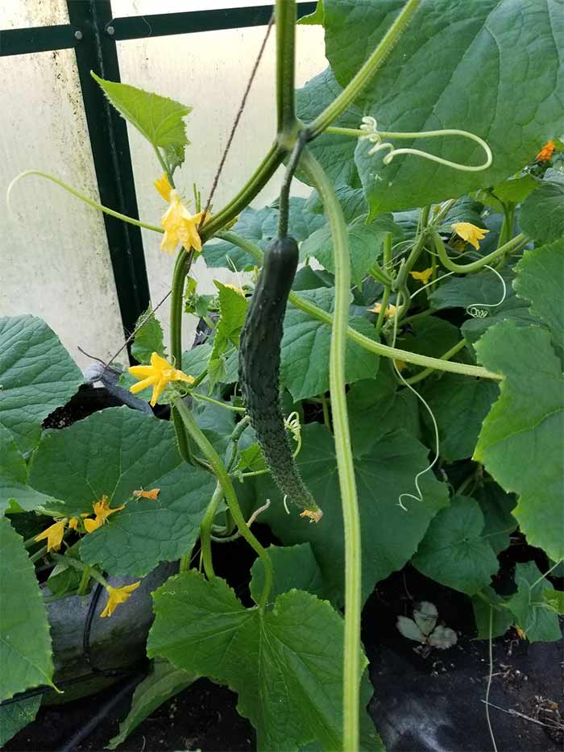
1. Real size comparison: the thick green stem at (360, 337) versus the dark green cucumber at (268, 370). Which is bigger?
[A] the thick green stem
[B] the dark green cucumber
[A] the thick green stem
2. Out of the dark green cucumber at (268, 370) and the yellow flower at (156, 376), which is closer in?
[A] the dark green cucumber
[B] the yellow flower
[A] the dark green cucumber
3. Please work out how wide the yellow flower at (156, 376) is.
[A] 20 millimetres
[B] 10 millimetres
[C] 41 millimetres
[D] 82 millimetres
[C] 41 millimetres
